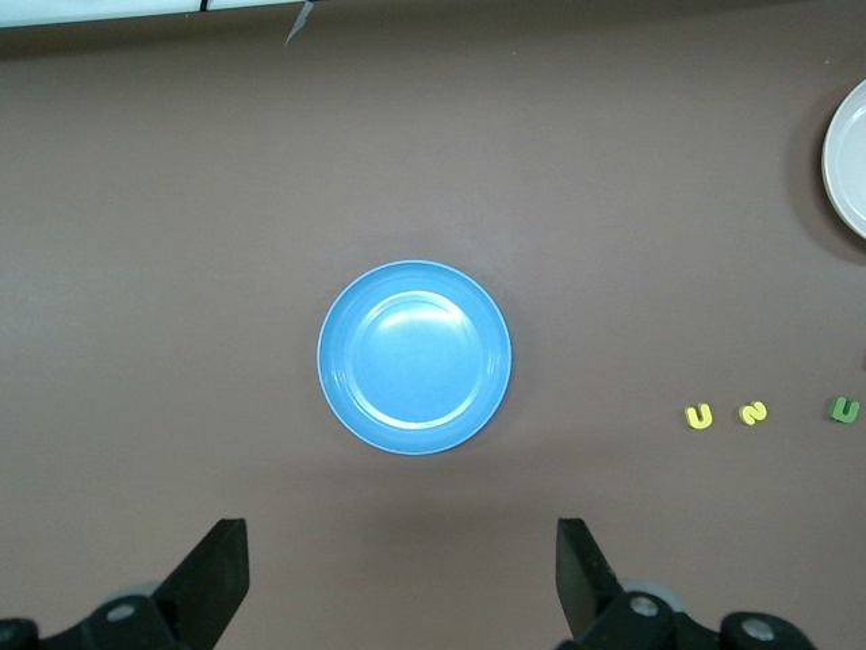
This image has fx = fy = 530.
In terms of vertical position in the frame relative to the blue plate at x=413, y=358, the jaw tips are further down.
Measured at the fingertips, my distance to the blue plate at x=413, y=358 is 38.7 cm.
